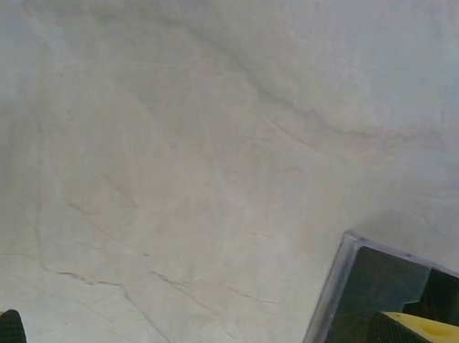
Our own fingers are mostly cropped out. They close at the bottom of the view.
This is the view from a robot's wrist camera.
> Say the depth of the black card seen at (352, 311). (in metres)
0.220
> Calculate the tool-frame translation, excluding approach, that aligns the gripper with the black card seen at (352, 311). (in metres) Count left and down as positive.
[-0.098, 0.088]
